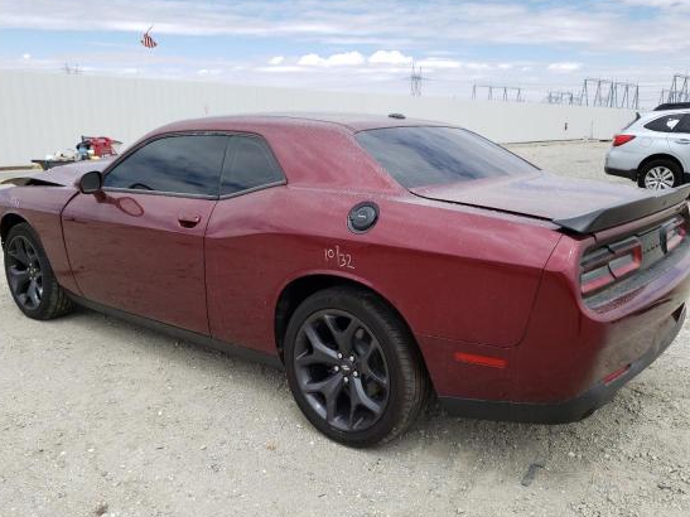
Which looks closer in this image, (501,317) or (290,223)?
(501,317)

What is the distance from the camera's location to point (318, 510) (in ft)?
8.61

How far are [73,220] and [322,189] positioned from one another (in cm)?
208

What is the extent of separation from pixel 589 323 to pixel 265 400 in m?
1.90

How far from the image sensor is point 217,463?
2.98 m

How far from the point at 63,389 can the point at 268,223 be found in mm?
1656

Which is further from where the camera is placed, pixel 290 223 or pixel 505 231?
pixel 290 223

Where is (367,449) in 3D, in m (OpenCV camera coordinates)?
(0.10, 0.88, 3.04)

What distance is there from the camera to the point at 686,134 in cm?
1099

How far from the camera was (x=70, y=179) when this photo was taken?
15.5ft

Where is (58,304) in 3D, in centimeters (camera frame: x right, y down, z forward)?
(-210, 34, 484)

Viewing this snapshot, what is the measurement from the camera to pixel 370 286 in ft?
9.09

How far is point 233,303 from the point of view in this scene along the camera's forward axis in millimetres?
3372

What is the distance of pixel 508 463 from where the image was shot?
9.69 ft

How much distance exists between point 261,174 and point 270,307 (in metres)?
0.68

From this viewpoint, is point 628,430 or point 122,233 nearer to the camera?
point 628,430

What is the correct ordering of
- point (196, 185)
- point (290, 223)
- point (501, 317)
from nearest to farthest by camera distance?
1. point (501, 317)
2. point (290, 223)
3. point (196, 185)

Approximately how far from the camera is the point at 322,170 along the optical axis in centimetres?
311

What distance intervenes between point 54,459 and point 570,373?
229 centimetres

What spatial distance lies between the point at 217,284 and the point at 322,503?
1.27 metres

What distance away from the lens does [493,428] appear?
3249mm

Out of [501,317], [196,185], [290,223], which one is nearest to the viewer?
[501,317]

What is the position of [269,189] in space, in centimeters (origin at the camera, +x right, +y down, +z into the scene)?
(-37, -34, 325)
